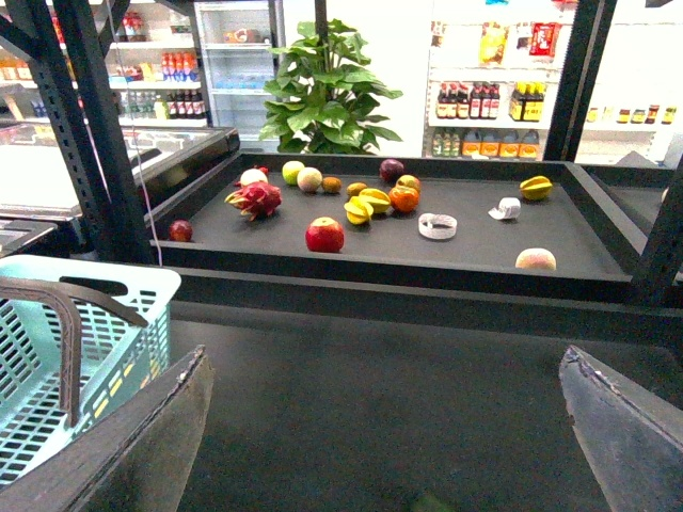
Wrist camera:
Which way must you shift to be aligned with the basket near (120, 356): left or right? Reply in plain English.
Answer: Left for the basket.
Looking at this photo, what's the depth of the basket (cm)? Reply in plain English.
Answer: Roughly 45.9 cm.
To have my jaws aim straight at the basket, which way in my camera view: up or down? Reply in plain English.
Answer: Down, in its own frame.
